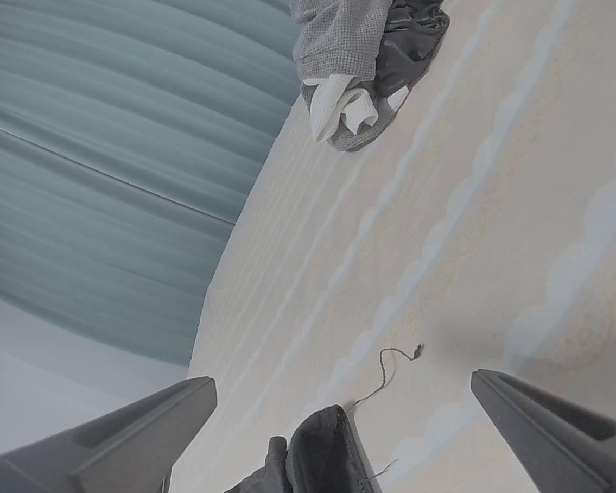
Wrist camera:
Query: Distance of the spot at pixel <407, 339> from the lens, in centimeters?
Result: 14.9cm
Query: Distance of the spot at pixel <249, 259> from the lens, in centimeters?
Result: 67.6cm
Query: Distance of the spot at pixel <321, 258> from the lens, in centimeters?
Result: 29.0cm
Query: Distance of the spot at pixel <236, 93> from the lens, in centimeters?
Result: 132.9cm
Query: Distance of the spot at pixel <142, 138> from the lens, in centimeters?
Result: 138.8cm
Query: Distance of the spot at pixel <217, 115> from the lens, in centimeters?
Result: 138.2cm
